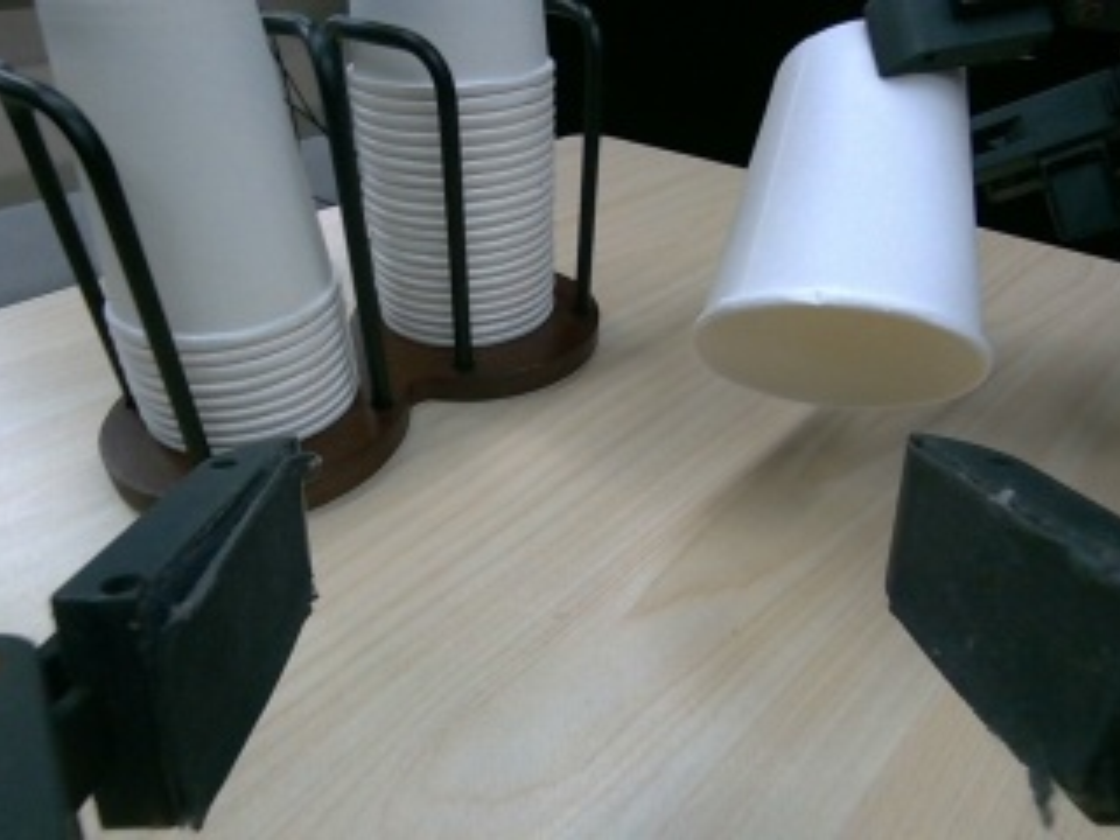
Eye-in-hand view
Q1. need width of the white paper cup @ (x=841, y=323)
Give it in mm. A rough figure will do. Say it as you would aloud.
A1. sixty-one millimetres

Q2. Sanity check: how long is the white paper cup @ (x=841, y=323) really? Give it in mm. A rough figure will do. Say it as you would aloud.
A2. ninety-two millimetres

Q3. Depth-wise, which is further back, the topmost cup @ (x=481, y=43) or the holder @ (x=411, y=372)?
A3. the holder

